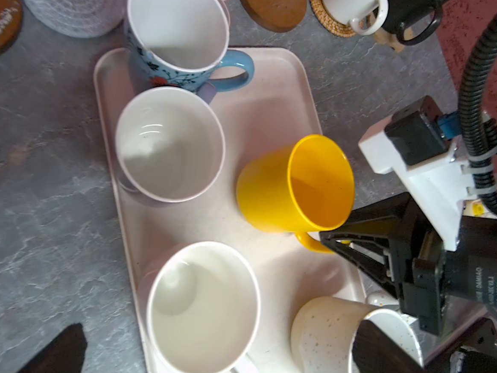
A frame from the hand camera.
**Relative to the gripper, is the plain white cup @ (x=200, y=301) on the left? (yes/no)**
Yes.

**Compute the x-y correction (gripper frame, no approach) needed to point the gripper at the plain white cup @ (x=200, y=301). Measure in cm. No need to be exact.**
left by 2; down by 14

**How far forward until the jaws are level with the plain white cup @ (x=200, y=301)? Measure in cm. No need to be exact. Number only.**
13

